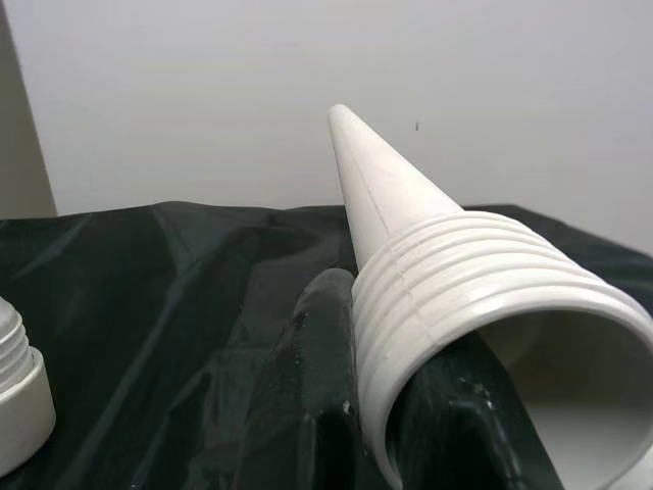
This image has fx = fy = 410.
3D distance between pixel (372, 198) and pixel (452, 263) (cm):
5.4
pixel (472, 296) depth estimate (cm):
5.8
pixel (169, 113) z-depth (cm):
53.6
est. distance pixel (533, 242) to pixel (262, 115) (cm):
51.4
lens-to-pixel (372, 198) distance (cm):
11.5
